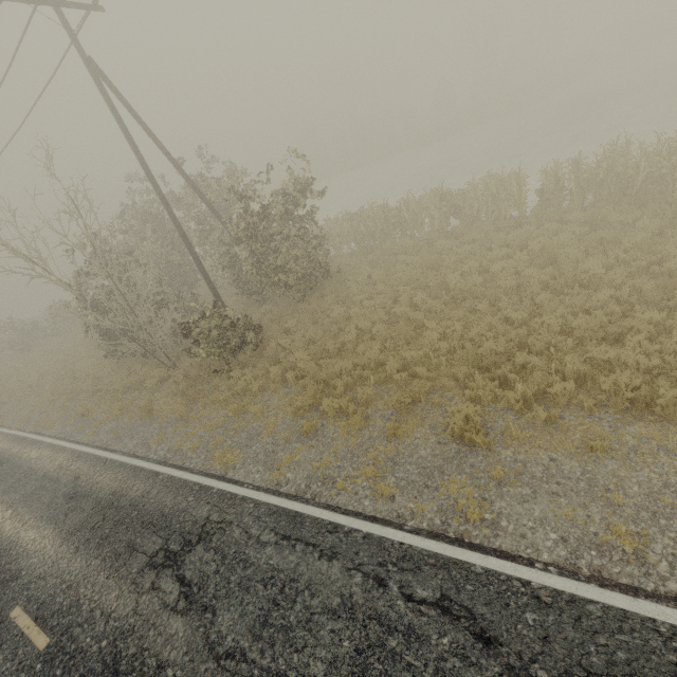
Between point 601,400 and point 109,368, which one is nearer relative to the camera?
point 601,400

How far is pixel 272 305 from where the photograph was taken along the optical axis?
16328mm

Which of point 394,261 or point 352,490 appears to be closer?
point 352,490

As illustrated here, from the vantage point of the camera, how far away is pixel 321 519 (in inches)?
254

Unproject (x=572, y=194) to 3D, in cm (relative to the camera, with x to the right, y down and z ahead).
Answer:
(877, -541, 1267)

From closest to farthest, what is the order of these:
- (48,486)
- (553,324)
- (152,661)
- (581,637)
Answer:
(581,637)
(152,661)
(553,324)
(48,486)

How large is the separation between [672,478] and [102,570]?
10.7 meters

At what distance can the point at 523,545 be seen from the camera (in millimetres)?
5078

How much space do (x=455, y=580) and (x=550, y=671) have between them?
1.31 m

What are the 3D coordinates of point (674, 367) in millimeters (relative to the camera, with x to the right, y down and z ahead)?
(6283, 544, 6332)

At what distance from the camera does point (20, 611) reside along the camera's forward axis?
7148 millimetres

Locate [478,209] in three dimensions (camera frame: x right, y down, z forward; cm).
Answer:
(628, -575, 1516)

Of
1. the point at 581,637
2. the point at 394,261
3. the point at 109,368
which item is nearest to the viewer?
the point at 581,637

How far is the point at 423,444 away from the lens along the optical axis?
23.5ft

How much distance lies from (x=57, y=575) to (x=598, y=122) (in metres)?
33.9

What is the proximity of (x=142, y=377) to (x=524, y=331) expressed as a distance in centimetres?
1459

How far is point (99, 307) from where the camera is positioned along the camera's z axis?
13227 mm

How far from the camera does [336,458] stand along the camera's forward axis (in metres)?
7.55

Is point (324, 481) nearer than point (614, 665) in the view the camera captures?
No

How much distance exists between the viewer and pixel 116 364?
58.5ft

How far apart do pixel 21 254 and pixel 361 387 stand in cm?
1226

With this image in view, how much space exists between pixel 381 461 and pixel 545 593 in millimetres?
3373
